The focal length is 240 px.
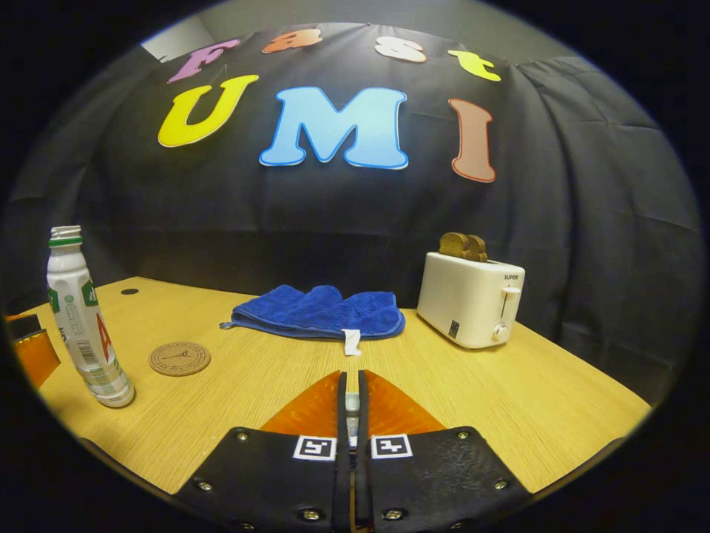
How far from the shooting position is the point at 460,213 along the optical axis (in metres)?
0.596

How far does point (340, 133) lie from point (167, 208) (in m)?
0.569

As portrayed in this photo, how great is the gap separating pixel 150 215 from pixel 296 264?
53.1 cm

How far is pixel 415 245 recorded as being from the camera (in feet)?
2.030

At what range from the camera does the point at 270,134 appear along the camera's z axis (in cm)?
53.8

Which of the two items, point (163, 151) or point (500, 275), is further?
point (163, 151)

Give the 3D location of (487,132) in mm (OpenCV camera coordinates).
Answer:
(420, -476, 544)

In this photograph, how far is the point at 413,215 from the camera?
0.604m

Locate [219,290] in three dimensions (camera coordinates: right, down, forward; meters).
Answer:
(-0.388, 0.077, 0.598)

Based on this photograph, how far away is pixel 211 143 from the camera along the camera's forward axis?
1.710 feet

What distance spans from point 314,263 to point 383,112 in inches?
21.09

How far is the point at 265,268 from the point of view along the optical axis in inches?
23.50

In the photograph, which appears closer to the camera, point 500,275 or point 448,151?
point 500,275

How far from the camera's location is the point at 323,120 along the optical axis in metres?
0.548

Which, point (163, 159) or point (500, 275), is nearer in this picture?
point (500, 275)

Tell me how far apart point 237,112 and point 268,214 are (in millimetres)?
411

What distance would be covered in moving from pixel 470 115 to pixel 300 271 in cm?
75.6

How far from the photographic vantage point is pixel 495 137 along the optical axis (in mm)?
545

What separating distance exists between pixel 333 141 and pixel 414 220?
0.331 metres

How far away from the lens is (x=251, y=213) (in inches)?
22.43

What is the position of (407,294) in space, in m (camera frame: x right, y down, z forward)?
(0.145, 0.086, 0.641)
